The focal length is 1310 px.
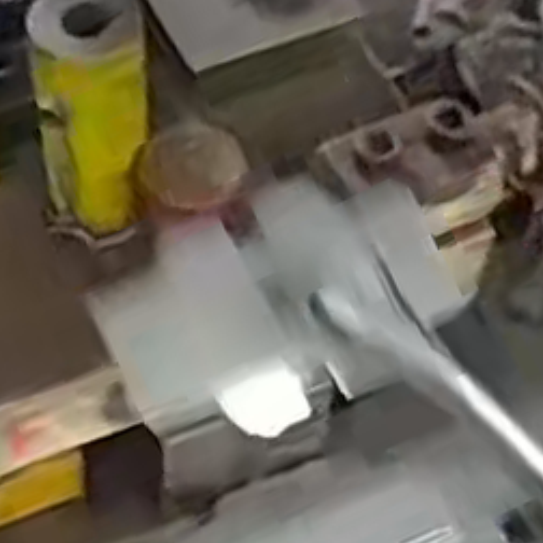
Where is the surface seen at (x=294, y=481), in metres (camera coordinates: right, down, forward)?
(0.010, 0.093, 0.583)

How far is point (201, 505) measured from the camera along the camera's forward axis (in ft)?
1.879

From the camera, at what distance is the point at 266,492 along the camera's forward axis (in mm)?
580

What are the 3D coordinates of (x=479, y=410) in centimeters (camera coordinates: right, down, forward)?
(5.8, 3.9, 37.7)

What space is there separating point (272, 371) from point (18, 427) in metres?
0.125

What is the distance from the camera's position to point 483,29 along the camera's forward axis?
74.8cm

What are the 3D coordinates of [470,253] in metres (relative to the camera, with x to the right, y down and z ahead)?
(0.078, -0.007, 0.528)

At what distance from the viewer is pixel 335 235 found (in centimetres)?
40.8

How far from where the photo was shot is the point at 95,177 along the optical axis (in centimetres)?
50.2

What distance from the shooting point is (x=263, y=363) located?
0.403m

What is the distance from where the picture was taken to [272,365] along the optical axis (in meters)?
0.403

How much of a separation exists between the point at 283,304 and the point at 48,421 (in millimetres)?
125

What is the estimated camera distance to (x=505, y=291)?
0.661 m

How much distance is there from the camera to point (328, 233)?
16.08 inches
